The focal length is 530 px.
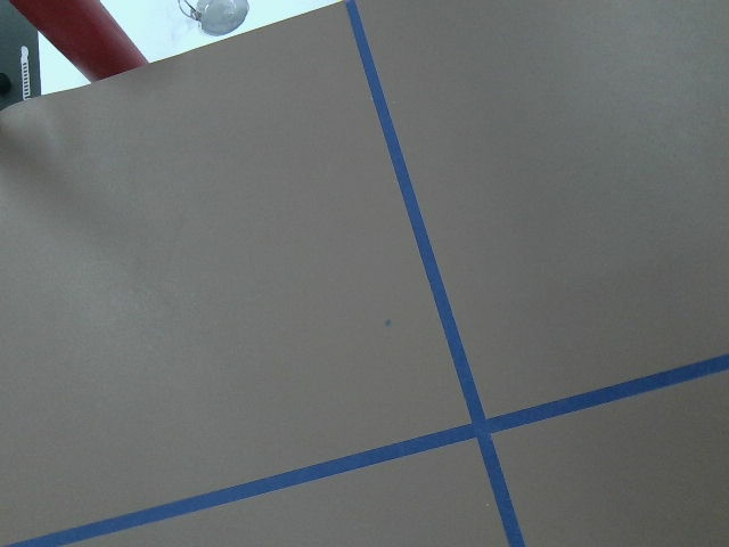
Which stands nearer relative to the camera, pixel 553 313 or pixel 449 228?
pixel 553 313

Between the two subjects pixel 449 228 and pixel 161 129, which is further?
pixel 161 129

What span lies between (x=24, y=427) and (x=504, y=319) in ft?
1.266

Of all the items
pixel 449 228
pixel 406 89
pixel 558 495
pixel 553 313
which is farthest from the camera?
pixel 406 89

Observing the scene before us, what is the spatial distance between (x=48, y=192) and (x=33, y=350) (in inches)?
5.65

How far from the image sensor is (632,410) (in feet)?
1.190

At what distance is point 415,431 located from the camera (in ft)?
1.243

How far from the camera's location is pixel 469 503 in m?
0.362

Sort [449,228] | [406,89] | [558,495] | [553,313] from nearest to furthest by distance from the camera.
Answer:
[558,495] → [553,313] → [449,228] → [406,89]

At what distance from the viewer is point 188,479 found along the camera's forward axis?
15.43 inches

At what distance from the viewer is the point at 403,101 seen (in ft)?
1.474

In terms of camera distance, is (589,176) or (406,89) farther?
(406,89)

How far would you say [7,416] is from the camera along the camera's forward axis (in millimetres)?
425

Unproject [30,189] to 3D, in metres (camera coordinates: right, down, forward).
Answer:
(-0.304, -0.078, 0.480)

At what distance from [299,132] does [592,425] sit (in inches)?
12.77

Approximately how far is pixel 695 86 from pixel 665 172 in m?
0.081

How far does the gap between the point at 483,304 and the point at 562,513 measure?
0.150 m

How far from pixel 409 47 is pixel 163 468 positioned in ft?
1.311

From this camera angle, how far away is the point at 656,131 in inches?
16.24

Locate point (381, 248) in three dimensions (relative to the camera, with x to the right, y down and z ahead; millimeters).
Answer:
(13, -21, 418)

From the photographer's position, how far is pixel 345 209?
0.431m

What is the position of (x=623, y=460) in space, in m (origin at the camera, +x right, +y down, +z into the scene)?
(0.174, 0.125, 0.355)

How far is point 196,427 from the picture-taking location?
401 millimetres
